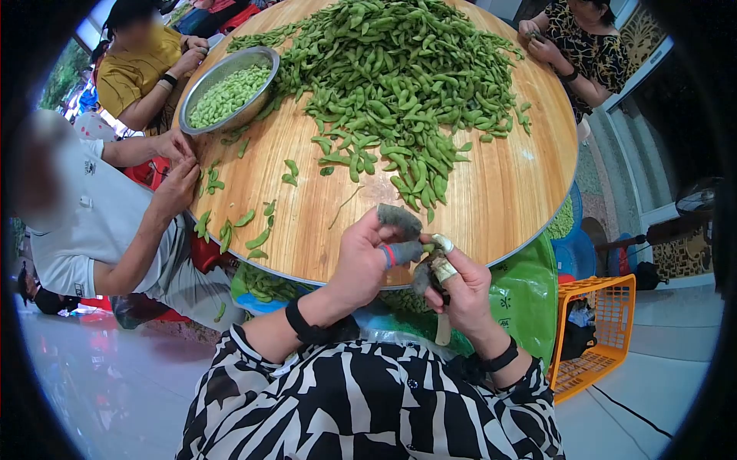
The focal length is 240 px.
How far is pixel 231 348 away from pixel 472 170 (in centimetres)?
47.1

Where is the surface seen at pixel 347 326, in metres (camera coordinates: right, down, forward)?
(-0.033, 0.122, 0.316)

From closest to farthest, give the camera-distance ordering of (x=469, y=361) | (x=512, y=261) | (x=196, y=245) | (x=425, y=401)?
(x=425, y=401) → (x=469, y=361) → (x=512, y=261) → (x=196, y=245)

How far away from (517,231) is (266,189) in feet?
1.453

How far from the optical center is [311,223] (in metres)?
0.361

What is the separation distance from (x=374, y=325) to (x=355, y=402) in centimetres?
18.1

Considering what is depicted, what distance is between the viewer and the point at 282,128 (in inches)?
15.29

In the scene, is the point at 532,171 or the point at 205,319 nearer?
the point at 532,171

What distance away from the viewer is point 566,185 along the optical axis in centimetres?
36.3

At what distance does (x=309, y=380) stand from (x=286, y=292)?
12.17 inches

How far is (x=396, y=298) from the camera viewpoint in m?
0.510

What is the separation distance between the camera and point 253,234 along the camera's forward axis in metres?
0.359

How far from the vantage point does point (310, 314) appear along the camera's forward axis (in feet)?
0.840

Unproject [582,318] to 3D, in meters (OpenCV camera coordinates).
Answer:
(0.673, 0.252, 0.488)

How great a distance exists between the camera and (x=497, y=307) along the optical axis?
1.553ft

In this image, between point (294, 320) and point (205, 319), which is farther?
point (205, 319)

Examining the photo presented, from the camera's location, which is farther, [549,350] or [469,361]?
[549,350]

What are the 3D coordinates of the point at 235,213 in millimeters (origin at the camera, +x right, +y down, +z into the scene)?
(-238, -47, 366)

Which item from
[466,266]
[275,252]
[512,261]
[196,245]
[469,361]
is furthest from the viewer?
[196,245]

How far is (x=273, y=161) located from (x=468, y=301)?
1.234 ft

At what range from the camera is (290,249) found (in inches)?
13.94

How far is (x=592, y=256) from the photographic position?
81.8 cm

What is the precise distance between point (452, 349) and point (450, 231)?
0.197 meters
